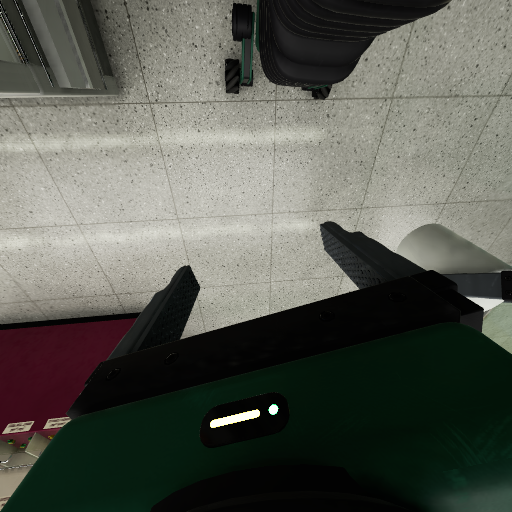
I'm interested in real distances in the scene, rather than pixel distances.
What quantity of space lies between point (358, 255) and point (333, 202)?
4.718 ft

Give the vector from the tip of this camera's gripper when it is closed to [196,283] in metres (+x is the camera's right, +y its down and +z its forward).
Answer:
(-0.051, 0.022, 0.003)

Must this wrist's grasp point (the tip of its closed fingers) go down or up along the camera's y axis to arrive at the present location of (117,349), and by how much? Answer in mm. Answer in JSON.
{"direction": "down", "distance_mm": 42}

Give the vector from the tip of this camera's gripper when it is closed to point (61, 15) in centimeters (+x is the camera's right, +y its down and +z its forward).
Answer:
(-55.0, -68.0, 44.1)

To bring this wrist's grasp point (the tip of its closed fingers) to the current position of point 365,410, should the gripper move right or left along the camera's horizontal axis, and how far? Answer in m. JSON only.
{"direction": "right", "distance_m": 0.019}

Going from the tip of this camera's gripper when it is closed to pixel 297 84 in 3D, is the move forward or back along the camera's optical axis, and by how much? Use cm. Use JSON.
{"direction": "forward", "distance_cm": 47.5}

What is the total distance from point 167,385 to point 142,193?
143.1cm

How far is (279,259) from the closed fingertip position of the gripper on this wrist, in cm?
149.0

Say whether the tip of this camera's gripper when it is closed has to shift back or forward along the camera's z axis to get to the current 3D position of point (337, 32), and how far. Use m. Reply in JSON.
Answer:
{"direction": "forward", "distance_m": 0.253}

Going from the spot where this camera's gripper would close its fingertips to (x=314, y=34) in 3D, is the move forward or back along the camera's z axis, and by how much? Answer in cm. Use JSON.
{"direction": "forward", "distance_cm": 28.2}

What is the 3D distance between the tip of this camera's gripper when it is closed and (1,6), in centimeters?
86.8

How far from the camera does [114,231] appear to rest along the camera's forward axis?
1.402m

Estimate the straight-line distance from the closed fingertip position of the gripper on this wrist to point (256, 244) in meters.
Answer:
1.383

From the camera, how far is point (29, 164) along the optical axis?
1141mm

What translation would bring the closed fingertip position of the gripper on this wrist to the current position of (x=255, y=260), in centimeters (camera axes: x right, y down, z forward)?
(-0.5, 3.2, 146.2)

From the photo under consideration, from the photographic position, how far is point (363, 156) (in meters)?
1.285

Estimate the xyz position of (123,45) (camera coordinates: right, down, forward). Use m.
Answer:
(-0.552, -0.876, 0.924)

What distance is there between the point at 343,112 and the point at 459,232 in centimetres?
134.3

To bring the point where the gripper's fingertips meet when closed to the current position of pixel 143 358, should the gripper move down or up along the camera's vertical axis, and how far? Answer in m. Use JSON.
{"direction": "down", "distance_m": 0.033}

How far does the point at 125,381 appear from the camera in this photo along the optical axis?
6.8cm
